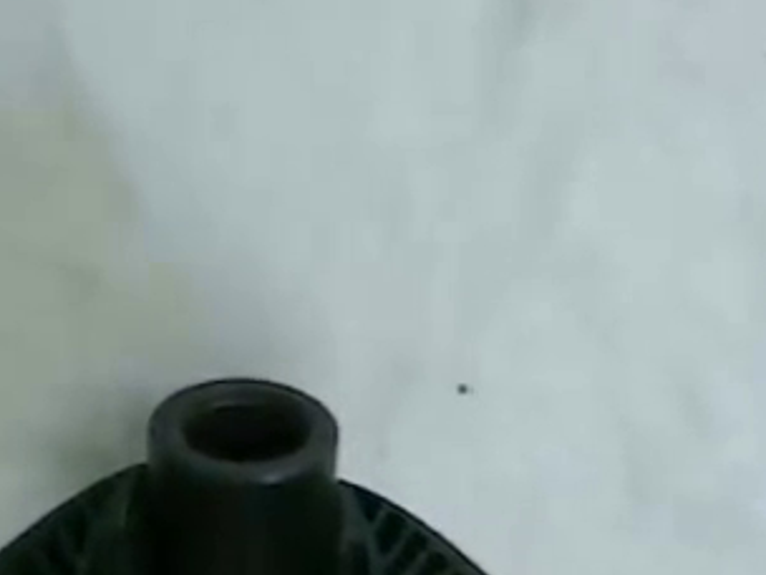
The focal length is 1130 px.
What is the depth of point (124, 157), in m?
0.128
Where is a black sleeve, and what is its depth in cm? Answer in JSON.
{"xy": [240, 563], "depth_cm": 11.9}
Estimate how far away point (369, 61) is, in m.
0.125
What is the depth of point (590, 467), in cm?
14.8
